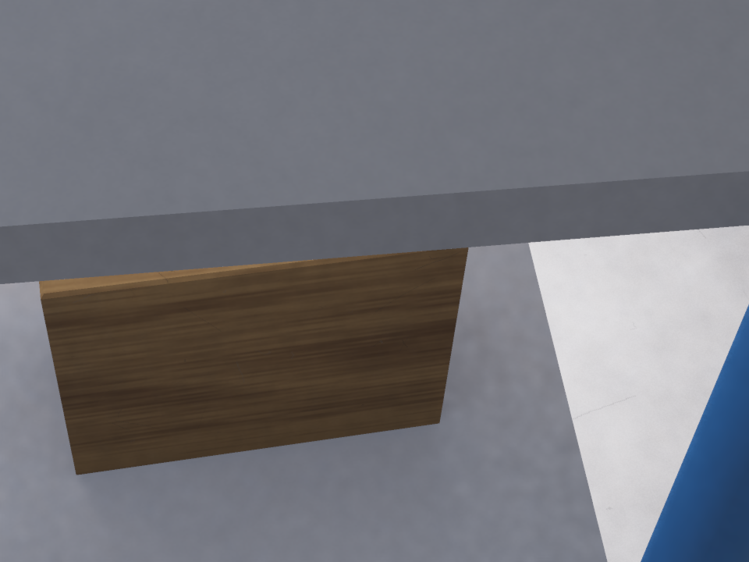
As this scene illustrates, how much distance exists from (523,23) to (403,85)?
0.02 metres

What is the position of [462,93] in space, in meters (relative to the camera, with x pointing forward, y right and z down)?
(0.214, 0.012, -0.026)

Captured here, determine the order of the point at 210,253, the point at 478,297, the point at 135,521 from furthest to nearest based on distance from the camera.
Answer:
the point at 478,297 → the point at 135,521 → the point at 210,253

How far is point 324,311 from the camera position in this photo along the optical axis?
1.124 ft

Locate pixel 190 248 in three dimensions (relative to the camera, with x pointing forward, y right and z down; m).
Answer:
(0.205, -0.024, -0.004)

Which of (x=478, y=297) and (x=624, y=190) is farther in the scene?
(x=478, y=297)

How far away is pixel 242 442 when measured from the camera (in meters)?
0.38

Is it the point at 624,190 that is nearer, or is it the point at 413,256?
the point at 624,190

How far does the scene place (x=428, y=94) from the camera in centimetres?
21.3

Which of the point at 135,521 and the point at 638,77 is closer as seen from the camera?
the point at 638,77

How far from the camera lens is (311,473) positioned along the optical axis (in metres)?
0.38

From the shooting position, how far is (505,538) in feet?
1.23

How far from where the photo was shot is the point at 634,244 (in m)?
0.91

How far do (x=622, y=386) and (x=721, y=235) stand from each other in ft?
0.42

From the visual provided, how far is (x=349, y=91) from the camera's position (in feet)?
0.70

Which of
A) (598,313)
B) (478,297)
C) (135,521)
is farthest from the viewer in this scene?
(598,313)

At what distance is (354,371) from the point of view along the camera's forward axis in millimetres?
364

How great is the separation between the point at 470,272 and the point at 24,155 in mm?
230

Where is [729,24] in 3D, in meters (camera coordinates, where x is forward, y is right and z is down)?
(0.224, 0.051, -0.037)

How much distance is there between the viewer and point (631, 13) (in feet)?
0.74

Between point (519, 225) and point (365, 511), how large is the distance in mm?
179

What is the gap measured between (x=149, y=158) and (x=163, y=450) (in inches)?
7.20

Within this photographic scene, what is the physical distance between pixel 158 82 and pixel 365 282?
0.13m
